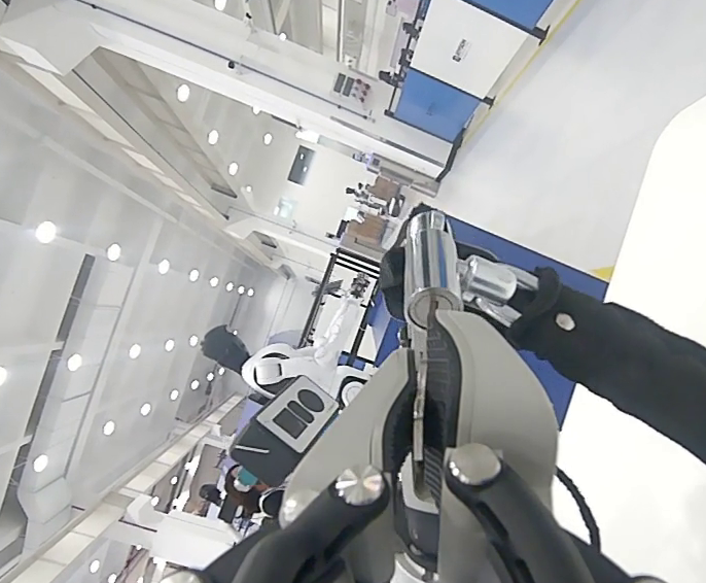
**Question:** Could you tell me how far apart the surface at 192,533 and the surface at 686,517 really are? In feet, please. Answer in a sentence.
**Answer:** The distance from the surface at 192,533 to the surface at 686,517 is 19.0 ft.

**Question:** Is the surface at 603,20 or the surface at 686,517 the nearer one? Answer in a sentence.
**Answer:** Comparing the surface at 603,20 with the surface at 686,517, the nearer to the camera is the surface at 686,517.

**Question:** What depth would a depth sensor at the camera report for the surface at 365,90? In feet, please. Answer in a sentence.
**Answer:** The camera's distance to the surface at 365,90 comes out to 13.9 ft.

**Question:** Using depth, how far is the surface at 371,456 from the surface at 603,20? In feet, please. Answer in a sentence.
**Answer:** The estimated distance from the surface at 603,20 to the surface at 371,456 is 11.8 ft.

